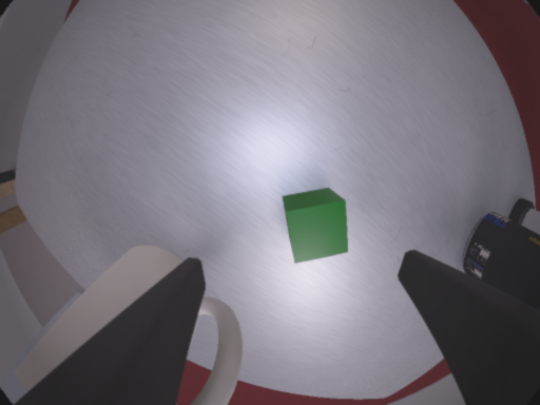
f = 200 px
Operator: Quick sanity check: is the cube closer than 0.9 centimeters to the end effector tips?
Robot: no
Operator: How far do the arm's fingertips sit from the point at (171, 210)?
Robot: 8.4 centimeters
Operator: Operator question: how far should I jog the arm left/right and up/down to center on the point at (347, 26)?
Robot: right 2.7 centimeters, up 12.5 centimeters
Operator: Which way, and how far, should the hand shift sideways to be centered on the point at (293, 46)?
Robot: left 0.5 centimeters
